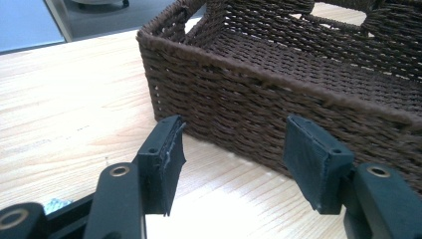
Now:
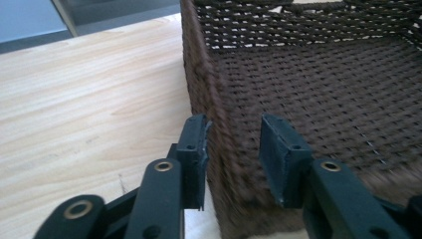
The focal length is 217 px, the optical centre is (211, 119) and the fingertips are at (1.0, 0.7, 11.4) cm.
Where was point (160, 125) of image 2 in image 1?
[146, 117]
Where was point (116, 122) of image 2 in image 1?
[106, 114]
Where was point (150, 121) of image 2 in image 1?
[137, 113]
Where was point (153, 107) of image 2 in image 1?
[141, 101]
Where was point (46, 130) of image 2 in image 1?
[41, 120]
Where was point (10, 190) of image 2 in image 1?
[4, 169]
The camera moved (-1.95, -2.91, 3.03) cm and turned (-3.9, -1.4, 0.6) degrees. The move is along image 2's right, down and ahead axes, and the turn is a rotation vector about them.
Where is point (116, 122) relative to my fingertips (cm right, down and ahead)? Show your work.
In image 1: (106, 114)
Lens distortion: small
Corrected for the turn = (106, 114) rotated by (3.9, 1.4, -0.6) degrees = (112, 100)
Shift in y = 100 - 122 = -22 px
Pixels from centre = 100 - 119 = -19 px
Depth = (focal length * move down - pixels from centre * move ahead) / shift = (217 * (-2.91) - (-19) * 3.03) / (-22) = (-631.47 - (-57.57)) / (-22) = -573.9 / (-22) = 26.1 cm
Right of the camera = (x - centre x) * depth / focal length = (116 - 211) * 26.1 / 217 = -11.4 cm
Down from the camera = (y - centre y) * depth / focal length = (122 - 119) * 26.1 / 217 = 0.4 cm
Offset = (right, down, depth) - fingertips = (-11.4, 0.4, 26.1) - (1.0, 0.7, 11.4) = (-12.4, -0.3, 14.7) cm
Is that point where the fingertips would close? no
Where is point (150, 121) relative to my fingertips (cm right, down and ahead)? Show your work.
In image 1: (137, 113)
Lens distortion: small
Corrected for the turn = (137, 113) rotated by (3.9, 1.4, -0.6) degrees = (142, 99)
Shift in y = 99 - 121 = -22 px
Pixels from centre = 99 - 119 = -20 px
Depth = (focal length * move down - pixels from centre * move ahead) / shift = (217 * (-2.91) - (-20) * 3.03) / (-22) = (-631.47 - (-60.6)) / (-22) = -570.87 / (-22) = 25.9 cm
Right of the camera = (x - centre x) * depth / focal length = (150 - 211) * 25.9 / 217 = -7.3 cm
Down from the camera = (y - centre y) * depth / focal length = (121 - 119) * 25.9 / 217 = 0.2 cm
Offset = (right, down, depth) - fingertips = (-7.3, 0.2, 25.9) - (1.0, 0.7, 11.4) = (-8.3, -0.5, 14.5) cm
Is that point where the fingertips would close? no
